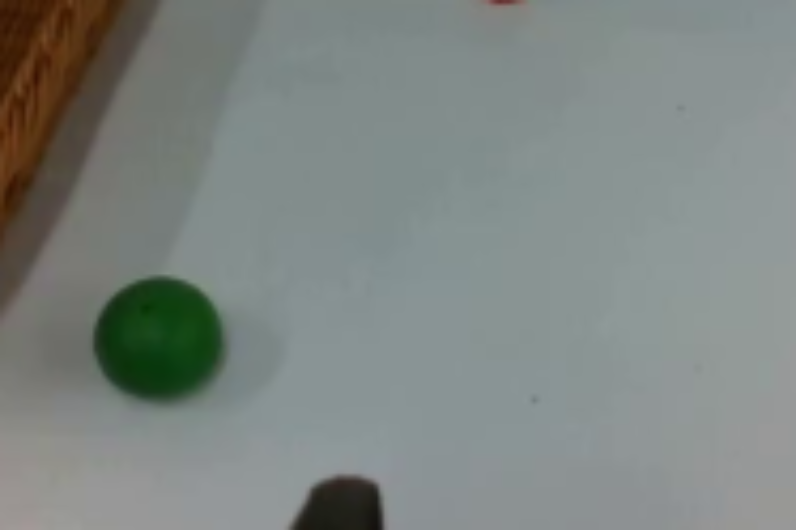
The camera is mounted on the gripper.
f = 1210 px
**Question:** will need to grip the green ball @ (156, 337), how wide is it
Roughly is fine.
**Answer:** ~44 mm

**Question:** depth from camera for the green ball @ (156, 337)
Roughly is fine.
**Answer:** ~419 mm

